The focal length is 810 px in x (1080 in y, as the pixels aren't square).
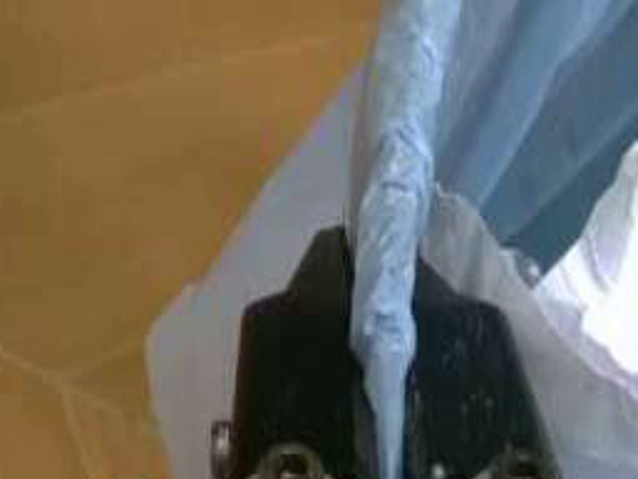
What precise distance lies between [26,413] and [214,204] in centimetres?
16.4

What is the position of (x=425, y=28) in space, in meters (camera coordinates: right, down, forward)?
(0.013, -0.020, 0.101)

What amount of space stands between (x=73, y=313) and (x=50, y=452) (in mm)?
65

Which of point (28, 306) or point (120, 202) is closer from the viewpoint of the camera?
point (28, 306)

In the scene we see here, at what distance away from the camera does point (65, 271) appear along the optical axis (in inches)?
18.31

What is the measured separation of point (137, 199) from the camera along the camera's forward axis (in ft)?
1.663

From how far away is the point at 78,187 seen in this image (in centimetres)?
49.3

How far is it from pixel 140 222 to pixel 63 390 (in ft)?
0.329

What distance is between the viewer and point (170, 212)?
51.3 centimetres

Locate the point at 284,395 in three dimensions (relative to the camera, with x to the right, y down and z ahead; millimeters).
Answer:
(-4, 14, 97)

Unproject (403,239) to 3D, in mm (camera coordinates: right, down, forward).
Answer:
(10, 0, 96)

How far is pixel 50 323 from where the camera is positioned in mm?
449

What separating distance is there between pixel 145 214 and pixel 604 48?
1.240 ft

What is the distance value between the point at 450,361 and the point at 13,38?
0.485m

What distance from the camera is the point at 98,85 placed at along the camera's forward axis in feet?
1.743

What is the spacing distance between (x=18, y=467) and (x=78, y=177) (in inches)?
5.78

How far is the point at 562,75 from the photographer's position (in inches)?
6.53

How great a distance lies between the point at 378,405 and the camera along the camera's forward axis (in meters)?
0.096

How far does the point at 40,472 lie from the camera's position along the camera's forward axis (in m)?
0.413
